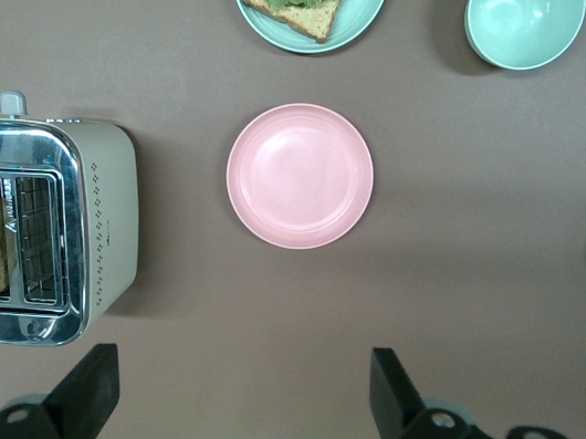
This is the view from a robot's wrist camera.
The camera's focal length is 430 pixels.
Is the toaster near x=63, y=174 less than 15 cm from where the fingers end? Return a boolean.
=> False
